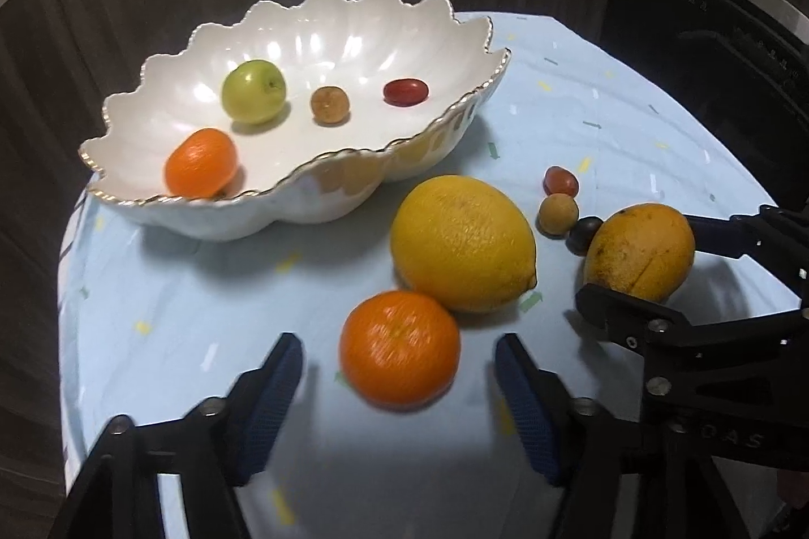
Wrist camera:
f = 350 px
the depth at the smooth green apple? (in inches) Use a full sentence.
The smooth green apple is at a depth of 8.0 inches.

For my lab report, what is the width of the yellow fruit near (460, 243)? (in inches) Use a full sentence.
Width-wise, the yellow fruit near (460, 243) comes in at 2.2 inches.

what is distance of the scalloped white bowl to the camera
(in inches) Use a full sentence.
From the look of it, the scalloped white bowl is 4.3 inches from the camera.

